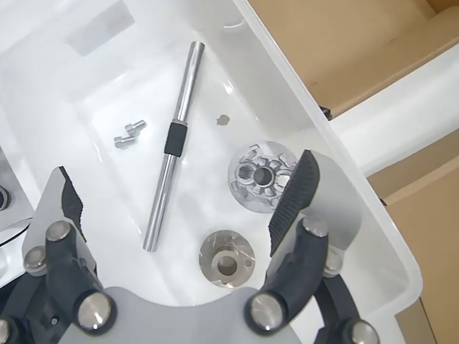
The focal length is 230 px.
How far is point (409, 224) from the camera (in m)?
0.22
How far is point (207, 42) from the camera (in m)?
0.25
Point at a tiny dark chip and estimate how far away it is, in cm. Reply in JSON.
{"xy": [222, 120], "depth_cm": 24.9}
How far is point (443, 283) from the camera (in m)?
0.21
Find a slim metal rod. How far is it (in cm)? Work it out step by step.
Position in the image: (175, 145)
Edge pixels: (147, 251), (199, 42)
Size in pixels = √((199 - 147)² + (251 - 42)²) = 215 px
Actual size ≈ 22.8 cm
Depth = focal length × actual size / size in pixels = 230 × 22.8 / 215 = 24.4 cm
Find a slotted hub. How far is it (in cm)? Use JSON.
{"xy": [256, 178], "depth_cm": 23.7}
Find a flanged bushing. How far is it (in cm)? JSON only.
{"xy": [226, 260], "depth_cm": 22.3}
